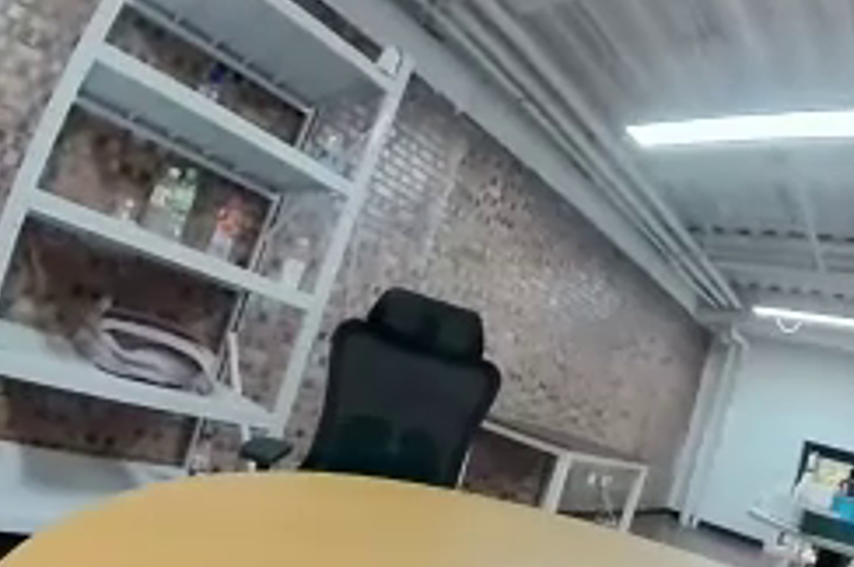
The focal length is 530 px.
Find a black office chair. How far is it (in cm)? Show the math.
Location: (411, 386)
Endpoints: (331, 373), (488, 411)
Size in the image = sqrt((488 - 331)^2 + (411 - 373)^2) = 162 px
Actual size ≈ 45.0 cm
Depth = focal length * actual size / size in the image = 530 * 45.0 / 162 = 147.2 cm
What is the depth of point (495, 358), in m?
3.312
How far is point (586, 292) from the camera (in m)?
3.956
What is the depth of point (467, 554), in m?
0.566
